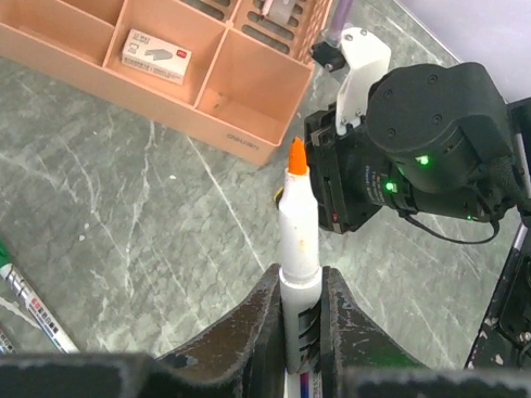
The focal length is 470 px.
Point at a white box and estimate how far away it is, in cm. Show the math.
Position in the image: (156, 53)
Edge pixels: (149, 73), (162, 40)
Apparent size = sqrt((162 - 149)^2 + (73 - 40)^2) = 35 px
Physical size ≈ 3.2 cm
Distance from the camera = focal length * physical size / apparent size = 470 * 3.2 / 35 = 43.0 cm
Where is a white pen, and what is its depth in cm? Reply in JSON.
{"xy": [300, 222], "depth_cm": 9.8}
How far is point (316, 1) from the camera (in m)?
0.56
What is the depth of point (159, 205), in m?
0.41
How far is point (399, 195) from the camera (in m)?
0.34
